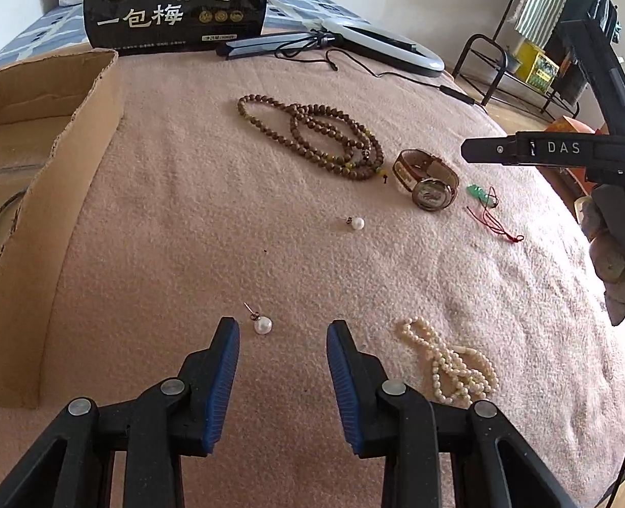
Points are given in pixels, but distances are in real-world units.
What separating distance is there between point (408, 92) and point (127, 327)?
440 millimetres

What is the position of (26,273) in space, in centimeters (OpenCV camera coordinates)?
(-12.1, 0.9, 9.2)

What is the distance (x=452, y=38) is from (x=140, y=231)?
2.302m

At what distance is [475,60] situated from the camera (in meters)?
1.714

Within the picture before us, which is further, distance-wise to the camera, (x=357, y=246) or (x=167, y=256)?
(x=357, y=246)

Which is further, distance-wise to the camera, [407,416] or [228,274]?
[228,274]

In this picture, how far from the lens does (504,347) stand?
0.614 feet

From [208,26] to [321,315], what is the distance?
0.372 metres

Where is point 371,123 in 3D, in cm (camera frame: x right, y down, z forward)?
(6.3, -13.3, 30.1)

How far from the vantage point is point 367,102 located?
33.4 cm

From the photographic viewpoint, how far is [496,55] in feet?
5.101

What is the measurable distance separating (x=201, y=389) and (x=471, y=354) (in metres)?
0.168

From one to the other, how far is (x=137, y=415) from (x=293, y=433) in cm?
8.8

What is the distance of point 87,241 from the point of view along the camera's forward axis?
15.1cm

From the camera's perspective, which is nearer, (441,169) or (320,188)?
(320,188)

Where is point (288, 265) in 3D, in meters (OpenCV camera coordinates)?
(-0.014, 0.006, 0.180)

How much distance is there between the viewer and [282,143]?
24.1cm

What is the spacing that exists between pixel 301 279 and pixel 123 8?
38.5 centimetres

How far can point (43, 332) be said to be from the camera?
0.363 feet

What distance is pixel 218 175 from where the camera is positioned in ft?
0.679

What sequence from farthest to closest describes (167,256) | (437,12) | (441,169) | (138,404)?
(437,12), (441,169), (167,256), (138,404)

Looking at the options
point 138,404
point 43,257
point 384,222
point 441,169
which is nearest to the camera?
point 138,404

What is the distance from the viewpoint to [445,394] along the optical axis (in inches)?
6.24
